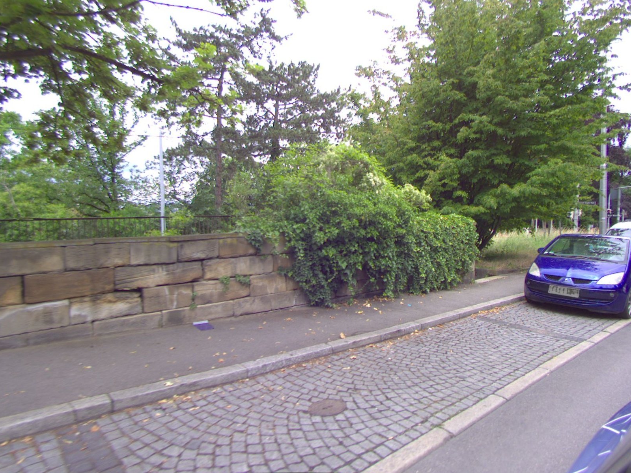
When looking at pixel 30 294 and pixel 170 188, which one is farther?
pixel 170 188

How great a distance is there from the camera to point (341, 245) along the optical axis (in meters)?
6.37

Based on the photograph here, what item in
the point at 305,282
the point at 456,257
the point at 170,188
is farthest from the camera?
the point at 170,188

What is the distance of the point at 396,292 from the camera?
7.65 m

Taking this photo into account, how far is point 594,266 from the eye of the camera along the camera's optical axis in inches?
285

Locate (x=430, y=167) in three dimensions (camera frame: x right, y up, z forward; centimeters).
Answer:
(357, 207, 1238)

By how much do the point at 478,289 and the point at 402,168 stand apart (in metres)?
6.47

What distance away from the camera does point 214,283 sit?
5.21 meters

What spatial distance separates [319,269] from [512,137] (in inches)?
383

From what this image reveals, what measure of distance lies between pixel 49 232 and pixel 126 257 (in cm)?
2146

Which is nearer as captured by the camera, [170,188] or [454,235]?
[454,235]

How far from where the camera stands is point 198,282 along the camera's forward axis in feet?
16.6

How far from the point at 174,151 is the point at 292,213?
20.7 meters

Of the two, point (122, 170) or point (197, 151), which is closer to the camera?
point (197, 151)

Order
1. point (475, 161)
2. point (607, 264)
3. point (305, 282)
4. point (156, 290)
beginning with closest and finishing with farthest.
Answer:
point (156, 290)
point (305, 282)
point (607, 264)
point (475, 161)

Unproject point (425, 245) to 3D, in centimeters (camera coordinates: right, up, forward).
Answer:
(219, -17, 793)

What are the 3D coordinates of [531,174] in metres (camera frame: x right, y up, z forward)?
(6.95, 1.93, 12.87)

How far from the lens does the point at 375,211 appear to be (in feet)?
22.6

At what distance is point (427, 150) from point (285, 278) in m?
8.35

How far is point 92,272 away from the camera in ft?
13.8

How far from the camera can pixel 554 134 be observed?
12.5 meters

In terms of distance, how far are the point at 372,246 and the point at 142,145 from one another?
24.7m

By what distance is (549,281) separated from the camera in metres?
7.51
